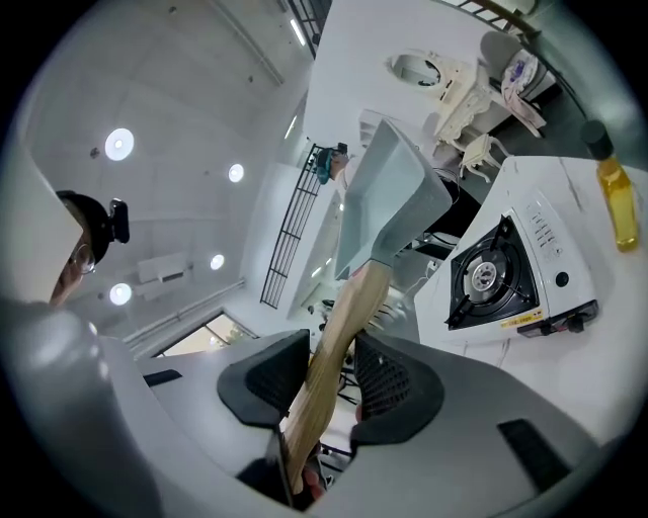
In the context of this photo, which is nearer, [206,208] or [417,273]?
[417,273]

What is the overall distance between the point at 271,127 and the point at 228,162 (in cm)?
184.8

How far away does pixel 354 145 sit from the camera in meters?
3.061

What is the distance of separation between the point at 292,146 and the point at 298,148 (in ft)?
0.819

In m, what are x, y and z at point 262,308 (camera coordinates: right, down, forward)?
(-2.409, 1.814, 5.058)

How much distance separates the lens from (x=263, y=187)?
4.568 meters

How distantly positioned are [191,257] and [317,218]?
386.6 centimetres

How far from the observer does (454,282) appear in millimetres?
345

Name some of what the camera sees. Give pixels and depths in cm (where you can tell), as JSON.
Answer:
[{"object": "stove", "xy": [501, 268]}, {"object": "bottle", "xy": [617, 193]}, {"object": "handle", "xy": [345, 329], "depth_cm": 9.2}, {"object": "pan", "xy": [390, 197]}]

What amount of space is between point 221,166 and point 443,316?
16.726 ft

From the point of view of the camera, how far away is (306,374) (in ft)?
0.296

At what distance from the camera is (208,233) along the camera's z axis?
370.3cm

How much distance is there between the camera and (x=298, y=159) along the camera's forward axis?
4361mm

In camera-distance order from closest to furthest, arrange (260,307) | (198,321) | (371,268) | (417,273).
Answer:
(371,268) → (417,273) → (198,321) → (260,307)

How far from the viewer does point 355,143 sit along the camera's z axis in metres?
2.955

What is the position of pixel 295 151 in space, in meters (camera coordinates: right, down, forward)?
(-1.140, -3.472, 4.332)

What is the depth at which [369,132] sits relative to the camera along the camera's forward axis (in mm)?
2226

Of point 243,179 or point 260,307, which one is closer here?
point 243,179
